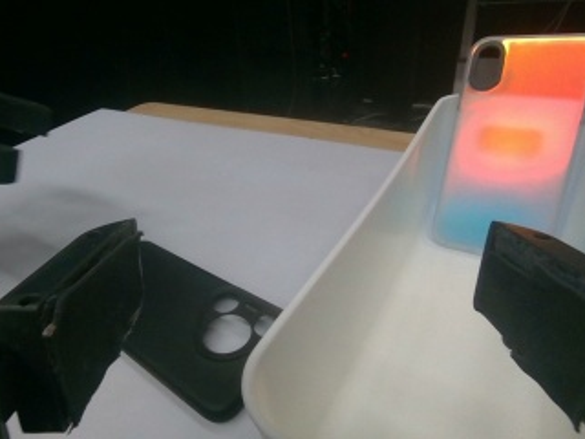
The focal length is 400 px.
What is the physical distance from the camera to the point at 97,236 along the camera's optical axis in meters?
0.081

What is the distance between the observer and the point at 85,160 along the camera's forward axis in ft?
1.597

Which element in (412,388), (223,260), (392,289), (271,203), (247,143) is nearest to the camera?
(412,388)

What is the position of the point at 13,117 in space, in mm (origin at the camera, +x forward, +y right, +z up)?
(285, -210, 77)

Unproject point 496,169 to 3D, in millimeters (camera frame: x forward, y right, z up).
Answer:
(281, 139, 35)

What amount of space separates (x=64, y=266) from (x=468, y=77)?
0.288m

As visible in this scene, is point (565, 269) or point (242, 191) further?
point (242, 191)

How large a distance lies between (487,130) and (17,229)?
0.414m

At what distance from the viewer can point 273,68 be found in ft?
5.035

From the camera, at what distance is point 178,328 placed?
0.793 feet

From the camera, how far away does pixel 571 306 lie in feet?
0.238

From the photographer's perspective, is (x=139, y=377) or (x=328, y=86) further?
(x=328, y=86)

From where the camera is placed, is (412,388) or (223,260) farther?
(223,260)

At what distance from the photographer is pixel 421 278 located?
0.904 feet

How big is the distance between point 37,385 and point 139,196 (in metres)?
0.361

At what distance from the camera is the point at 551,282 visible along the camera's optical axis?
7.7 cm

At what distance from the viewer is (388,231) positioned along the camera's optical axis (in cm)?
22.2

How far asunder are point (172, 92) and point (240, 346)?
1.538 meters

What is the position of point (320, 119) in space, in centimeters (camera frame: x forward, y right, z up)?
(183.1, 12.7, 45.7)

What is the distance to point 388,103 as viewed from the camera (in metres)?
1.940

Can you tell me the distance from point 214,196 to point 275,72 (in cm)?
127.9

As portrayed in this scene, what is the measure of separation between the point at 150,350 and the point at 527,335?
20.4 cm

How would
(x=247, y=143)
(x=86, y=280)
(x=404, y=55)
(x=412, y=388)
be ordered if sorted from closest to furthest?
(x=86, y=280)
(x=412, y=388)
(x=247, y=143)
(x=404, y=55)
